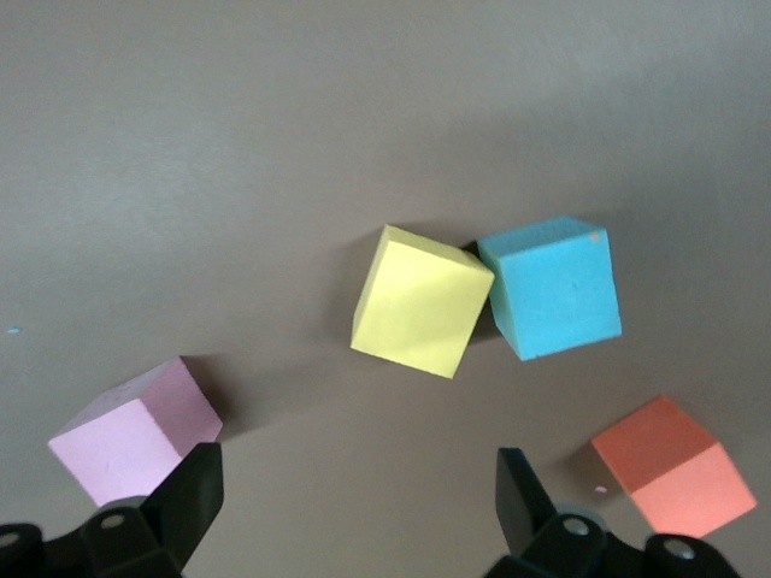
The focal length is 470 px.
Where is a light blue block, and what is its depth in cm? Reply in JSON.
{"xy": [552, 295], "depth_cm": 25.0}
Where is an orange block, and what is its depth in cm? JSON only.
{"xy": [676, 470], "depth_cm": 28.7}
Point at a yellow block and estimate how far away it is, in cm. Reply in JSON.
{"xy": [427, 288], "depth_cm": 24.6}
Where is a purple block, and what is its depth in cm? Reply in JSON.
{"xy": [122, 446], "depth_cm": 26.7}
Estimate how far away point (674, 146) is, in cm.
28.7
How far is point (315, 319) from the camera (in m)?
0.311
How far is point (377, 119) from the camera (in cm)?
27.6
